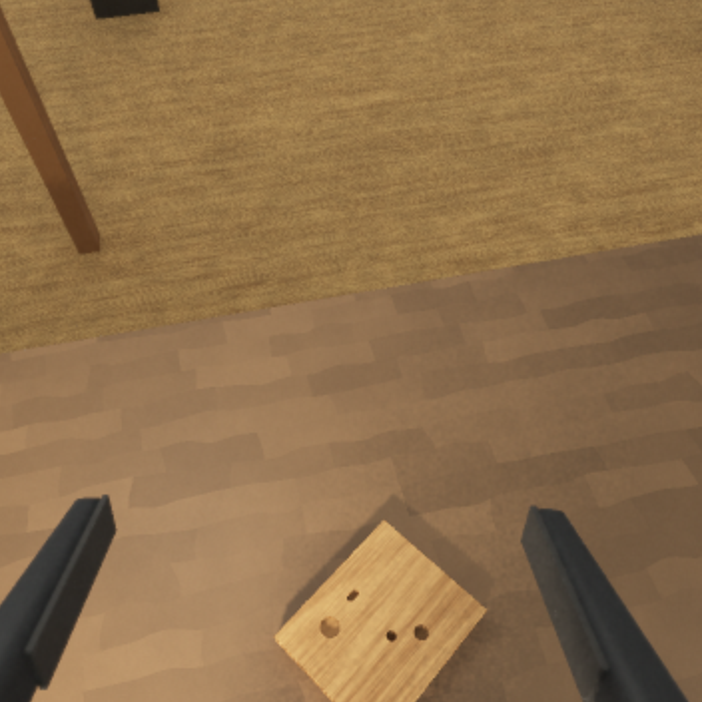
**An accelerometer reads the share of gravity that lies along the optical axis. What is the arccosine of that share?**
Around 37 deg.

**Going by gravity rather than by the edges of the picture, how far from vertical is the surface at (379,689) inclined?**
Around 90 deg.

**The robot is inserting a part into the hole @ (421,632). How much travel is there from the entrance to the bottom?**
Around 0.8 cm.

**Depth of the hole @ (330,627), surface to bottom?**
Around 0.6 cm.

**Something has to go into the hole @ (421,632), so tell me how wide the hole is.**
Around 1.0 cm.

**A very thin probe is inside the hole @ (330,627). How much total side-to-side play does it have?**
Around 1.4 cm.

